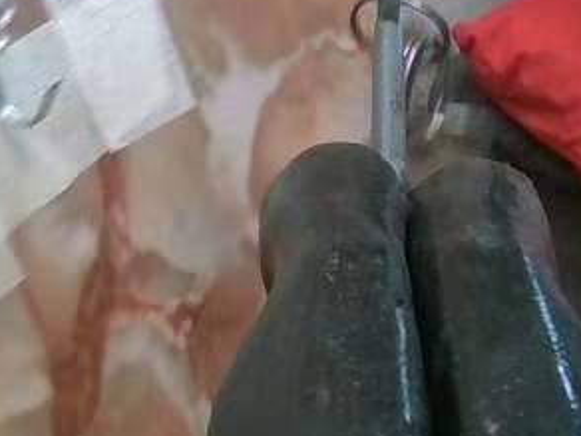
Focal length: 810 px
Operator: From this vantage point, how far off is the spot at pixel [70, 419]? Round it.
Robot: ~21 cm
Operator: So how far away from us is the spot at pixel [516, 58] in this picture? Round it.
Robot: ~86 cm
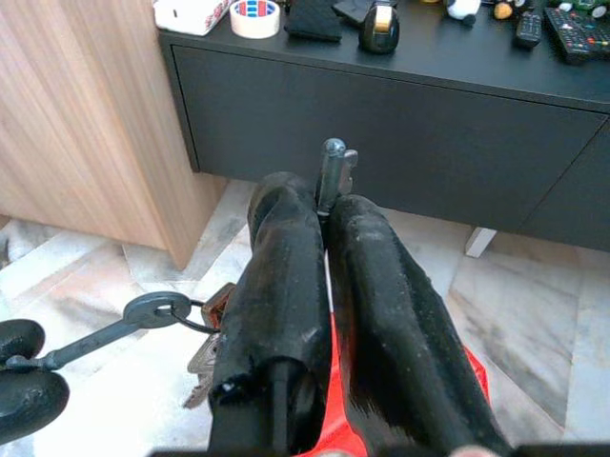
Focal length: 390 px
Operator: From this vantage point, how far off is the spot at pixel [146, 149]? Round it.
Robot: ~72 cm
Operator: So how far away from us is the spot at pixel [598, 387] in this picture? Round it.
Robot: ~82 cm
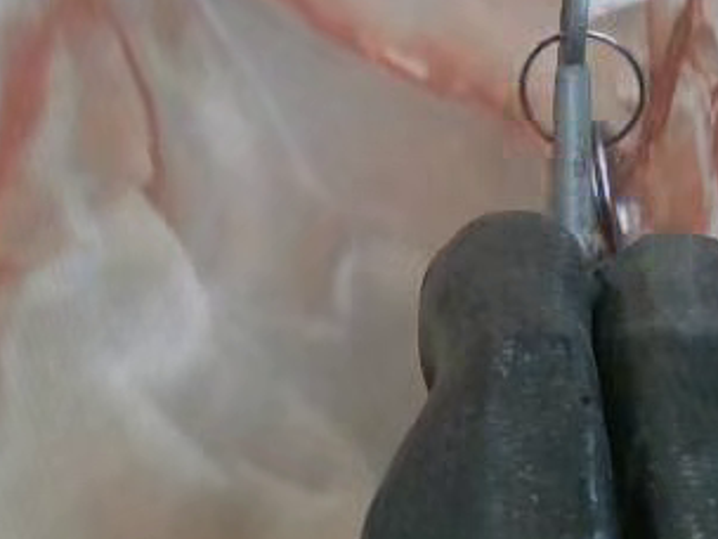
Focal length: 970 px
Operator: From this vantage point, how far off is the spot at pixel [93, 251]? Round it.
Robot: ~17 cm
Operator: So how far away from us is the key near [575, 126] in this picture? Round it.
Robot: ~14 cm
